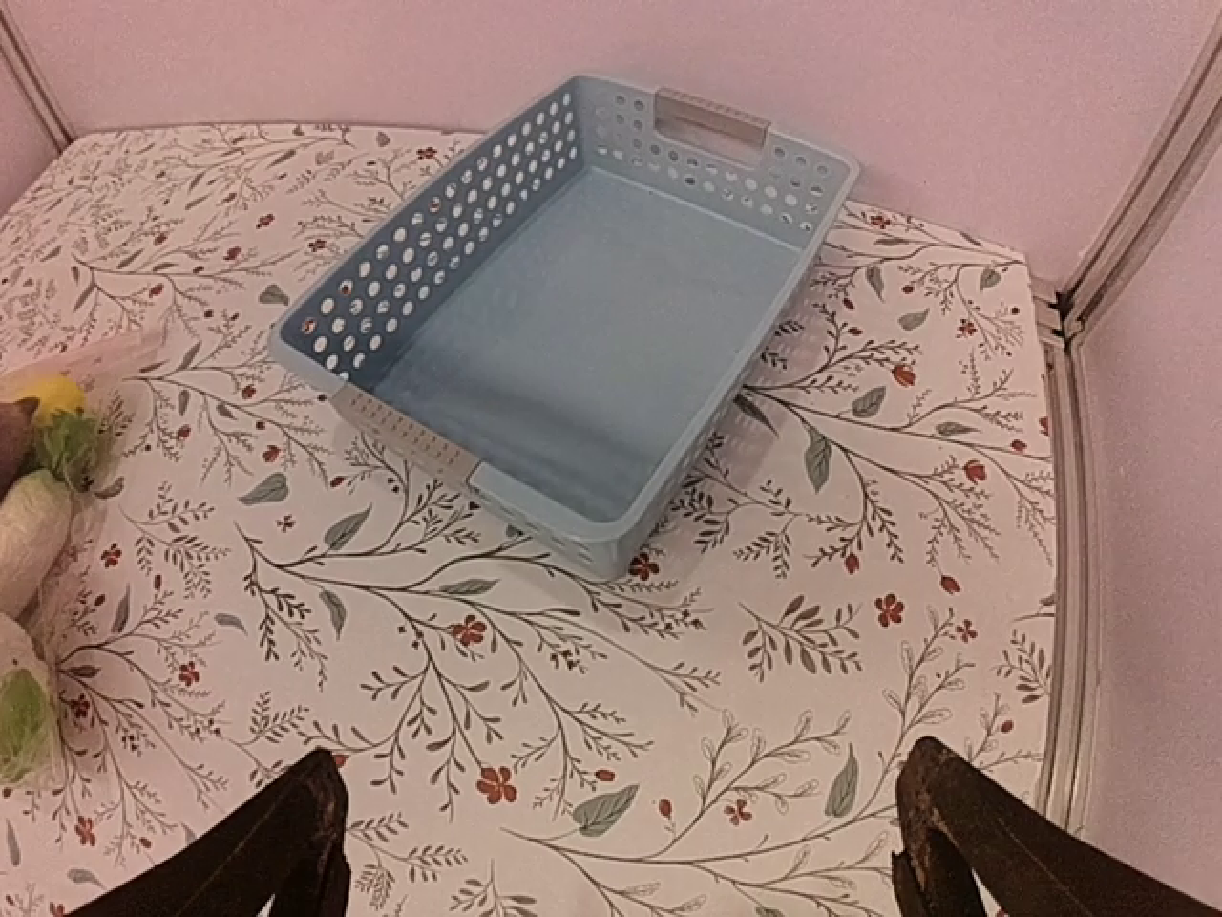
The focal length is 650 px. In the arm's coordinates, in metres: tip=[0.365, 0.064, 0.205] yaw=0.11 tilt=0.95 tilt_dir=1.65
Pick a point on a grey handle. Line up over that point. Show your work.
Grey handle: pixel (673, 104)
Where the gripper would land: (603, 794)
Offset right in the picture ≈ 0.047 m
Offset up in the picture ≈ 0.389 m
Picture right, in the arm's axes = (cos(yaw), sin(yaw)) = (cos(0.11), sin(0.11)) = (0.994, 0.110)
Picture up, in the arm's axes = (-sin(yaw), cos(yaw)) = (-0.110, 0.994)
Move = offset right × picture right + offset up × picture up = 0.047 × (0.994, 0.110) + 0.389 × (-0.110, 0.994) = (0.004, 0.392) m
New position = tip + move = (0.365, 0.064) + (0.004, 0.392) = (0.369, 0.456) m
Distance to move = √(0.004² + 0.392²) = 0.392 m
Already lined up (within 0.02 m)? 0.392 ≥ 0.02, so no
